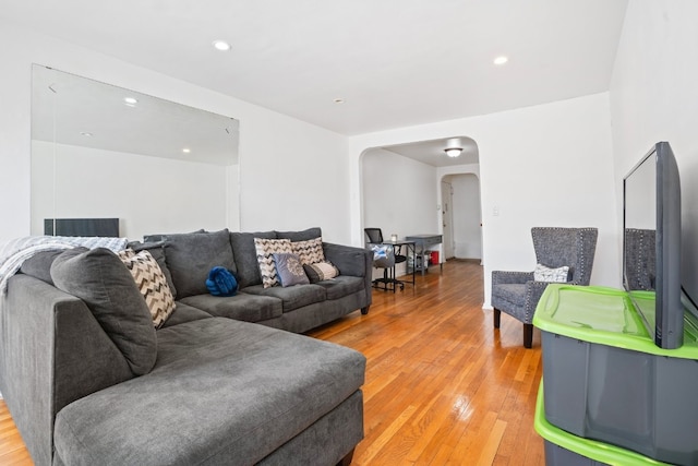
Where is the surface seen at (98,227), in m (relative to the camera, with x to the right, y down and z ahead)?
(-1.87, -0.04, 2.54)

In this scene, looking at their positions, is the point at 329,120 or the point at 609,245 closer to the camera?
the point at 609,245

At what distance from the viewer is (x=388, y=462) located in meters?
1.48

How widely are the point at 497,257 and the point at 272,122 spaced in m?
3.06

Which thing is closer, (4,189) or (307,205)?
(4,189)

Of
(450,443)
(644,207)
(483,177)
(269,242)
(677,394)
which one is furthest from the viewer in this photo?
(483,177)

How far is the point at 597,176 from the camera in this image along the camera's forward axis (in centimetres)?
350

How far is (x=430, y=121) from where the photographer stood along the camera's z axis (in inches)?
173

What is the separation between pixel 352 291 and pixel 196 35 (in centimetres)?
257

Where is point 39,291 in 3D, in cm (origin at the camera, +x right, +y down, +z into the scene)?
(-114, 22, 126)

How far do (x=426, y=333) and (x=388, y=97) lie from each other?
238cm

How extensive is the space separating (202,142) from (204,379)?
8.71ft

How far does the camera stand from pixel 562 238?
3066mm

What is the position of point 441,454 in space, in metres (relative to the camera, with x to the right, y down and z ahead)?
(0.41, 0.99, 1.53)

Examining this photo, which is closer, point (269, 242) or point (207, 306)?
point (207, 306)

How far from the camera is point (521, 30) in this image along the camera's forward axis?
2307 millimetres

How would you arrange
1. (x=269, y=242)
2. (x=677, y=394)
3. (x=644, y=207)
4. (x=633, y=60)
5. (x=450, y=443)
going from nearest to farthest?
1. (x=677, y=394)
2. (x=644, y=207)
3. (x=450, y=443)
4. (x=633, y=60)
5. (x=269, y=242)

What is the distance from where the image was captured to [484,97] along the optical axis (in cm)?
353

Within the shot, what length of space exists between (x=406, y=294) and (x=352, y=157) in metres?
2.18

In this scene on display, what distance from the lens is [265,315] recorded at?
263 cm

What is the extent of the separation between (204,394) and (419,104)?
3485 mm

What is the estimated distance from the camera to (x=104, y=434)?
0.92m

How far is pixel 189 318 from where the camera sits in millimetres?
2078
